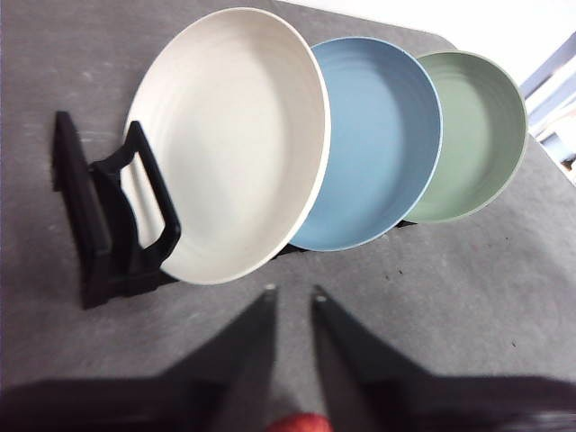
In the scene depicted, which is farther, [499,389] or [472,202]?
[472,202]

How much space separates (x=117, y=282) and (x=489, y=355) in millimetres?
398

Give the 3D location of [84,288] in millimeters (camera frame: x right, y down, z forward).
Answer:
(-157, 54, 307)

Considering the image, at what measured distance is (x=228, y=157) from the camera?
12.98 inches

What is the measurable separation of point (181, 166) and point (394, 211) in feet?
0.611

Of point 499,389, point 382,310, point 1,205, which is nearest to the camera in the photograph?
point 499,389

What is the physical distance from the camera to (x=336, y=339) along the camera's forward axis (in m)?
0.093

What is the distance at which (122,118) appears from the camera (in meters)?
0.422

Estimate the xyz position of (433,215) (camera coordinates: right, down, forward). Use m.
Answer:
(0.159, -0.001, 0.471)

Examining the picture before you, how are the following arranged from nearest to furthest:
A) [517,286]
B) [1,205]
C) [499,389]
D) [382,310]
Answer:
1. [499,389]
2. [1,205]
3. [382,310]
4. [517,286]

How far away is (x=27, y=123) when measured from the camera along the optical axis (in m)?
0.369

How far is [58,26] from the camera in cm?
45.7

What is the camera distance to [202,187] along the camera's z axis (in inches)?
13.38

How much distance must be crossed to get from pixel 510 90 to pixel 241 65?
0.980 feet

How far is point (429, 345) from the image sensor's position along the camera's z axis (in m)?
0.429

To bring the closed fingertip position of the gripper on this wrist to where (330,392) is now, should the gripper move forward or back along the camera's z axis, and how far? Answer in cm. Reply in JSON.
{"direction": "back", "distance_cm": 3.1}

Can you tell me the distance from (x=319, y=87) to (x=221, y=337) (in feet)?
0.664

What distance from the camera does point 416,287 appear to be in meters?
0.472

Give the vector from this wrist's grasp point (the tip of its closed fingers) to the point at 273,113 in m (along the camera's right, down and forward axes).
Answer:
(-0.016, -0.105, 0.176)

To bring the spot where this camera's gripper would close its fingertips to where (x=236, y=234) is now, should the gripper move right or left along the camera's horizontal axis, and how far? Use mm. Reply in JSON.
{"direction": "left", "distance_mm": 44}

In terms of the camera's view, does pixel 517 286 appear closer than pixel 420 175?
No

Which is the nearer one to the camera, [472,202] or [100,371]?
[100,371]

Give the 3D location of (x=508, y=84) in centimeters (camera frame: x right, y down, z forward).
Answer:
(23.0, -14.3, 44.1)

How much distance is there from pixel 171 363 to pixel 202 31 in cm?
25.8

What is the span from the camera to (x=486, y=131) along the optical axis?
1.521 feet

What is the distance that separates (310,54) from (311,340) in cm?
24.3

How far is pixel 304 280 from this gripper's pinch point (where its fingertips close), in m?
0.278
